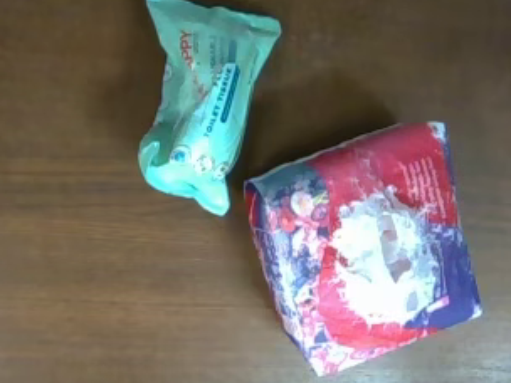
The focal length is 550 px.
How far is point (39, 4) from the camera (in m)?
0.33
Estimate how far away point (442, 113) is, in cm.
37.9
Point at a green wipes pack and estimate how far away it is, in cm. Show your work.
Location: (215, 41)
Edge pixels: (172, 193), (214, 8)
Size in pixels = sqrt((214 - 172)^2 + (193 - 8)^2) = 190 px
Actual size: about 11.2 cm
Depth = focal length * actual size / size in pixels = 550 * 11.2 / 190 = 32.4 cm
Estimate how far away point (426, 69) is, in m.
0.37
